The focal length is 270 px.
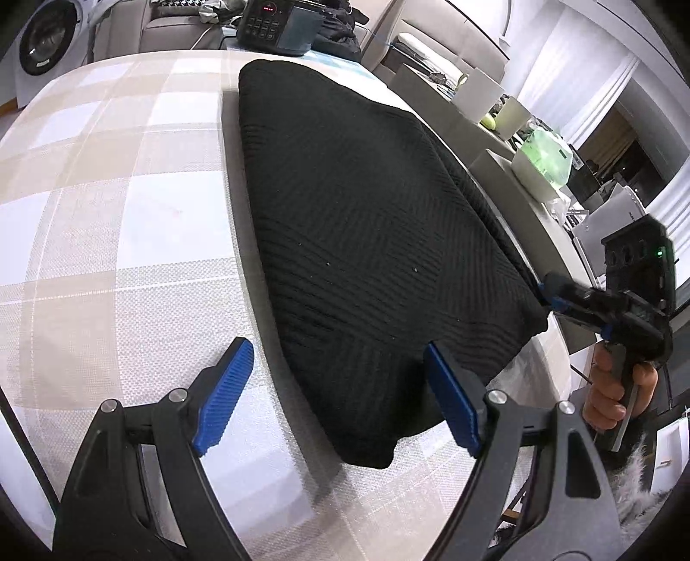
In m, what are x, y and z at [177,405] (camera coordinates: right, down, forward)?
(-0.051, 0.042, 0.065)

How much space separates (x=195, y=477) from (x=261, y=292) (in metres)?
0.13

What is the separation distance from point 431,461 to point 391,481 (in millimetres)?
38

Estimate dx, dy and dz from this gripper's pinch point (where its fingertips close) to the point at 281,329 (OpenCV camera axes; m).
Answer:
(-0.030, -0.005, 0.006)

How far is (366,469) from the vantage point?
0.13m

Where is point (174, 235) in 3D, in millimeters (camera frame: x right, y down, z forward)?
(-112, -25, 155)

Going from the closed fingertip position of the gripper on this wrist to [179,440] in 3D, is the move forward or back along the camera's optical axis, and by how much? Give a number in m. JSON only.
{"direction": "back", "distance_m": 0.078}

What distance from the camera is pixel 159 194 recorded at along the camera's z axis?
0.536 ft

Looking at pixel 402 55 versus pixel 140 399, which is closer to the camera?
pixel 140 399

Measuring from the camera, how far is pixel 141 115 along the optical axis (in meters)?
0.19

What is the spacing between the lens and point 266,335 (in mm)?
154

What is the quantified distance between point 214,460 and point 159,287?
105 millimetres

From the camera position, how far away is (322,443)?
134mm

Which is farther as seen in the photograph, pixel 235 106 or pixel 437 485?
pixel 235 106

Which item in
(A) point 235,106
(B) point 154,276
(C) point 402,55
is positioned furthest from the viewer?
(C) point 402,55

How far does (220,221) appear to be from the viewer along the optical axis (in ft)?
0.58

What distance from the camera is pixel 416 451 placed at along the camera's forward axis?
15.2 cm

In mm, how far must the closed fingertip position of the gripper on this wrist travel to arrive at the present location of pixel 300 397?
47

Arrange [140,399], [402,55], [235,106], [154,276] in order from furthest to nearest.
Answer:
[402,55] → [235,106] → [154,276] → [140,399]

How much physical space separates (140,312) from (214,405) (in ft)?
0.30

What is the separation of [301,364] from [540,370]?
0.32 meters

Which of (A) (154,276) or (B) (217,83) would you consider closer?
(A) (154,276)

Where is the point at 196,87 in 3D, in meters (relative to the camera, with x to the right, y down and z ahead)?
(-0.188, -0.246, 0.250)

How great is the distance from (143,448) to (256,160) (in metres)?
0.21

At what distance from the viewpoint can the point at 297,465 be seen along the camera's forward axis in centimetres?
12.1

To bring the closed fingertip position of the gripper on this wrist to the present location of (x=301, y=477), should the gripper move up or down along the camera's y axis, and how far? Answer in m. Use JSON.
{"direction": "down", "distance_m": 0.082}

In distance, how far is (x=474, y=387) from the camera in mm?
81
